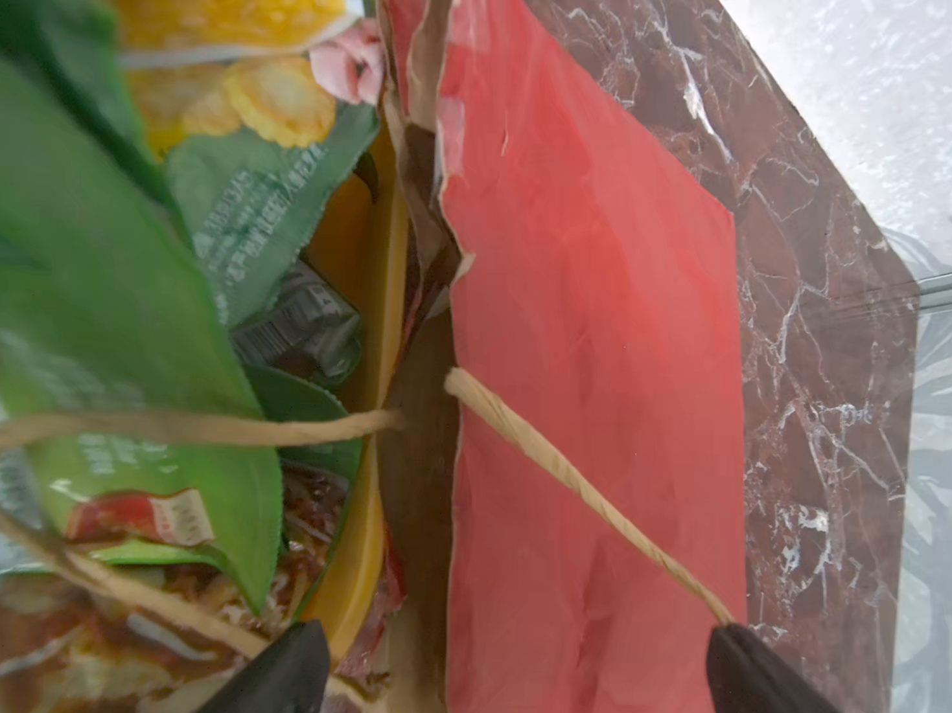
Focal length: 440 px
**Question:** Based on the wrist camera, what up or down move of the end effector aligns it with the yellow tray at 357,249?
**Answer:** 63 mm up

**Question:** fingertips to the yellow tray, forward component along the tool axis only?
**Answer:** 83 mm

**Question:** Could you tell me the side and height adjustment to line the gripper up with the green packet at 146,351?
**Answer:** 58 mm to the left; 63 mm up

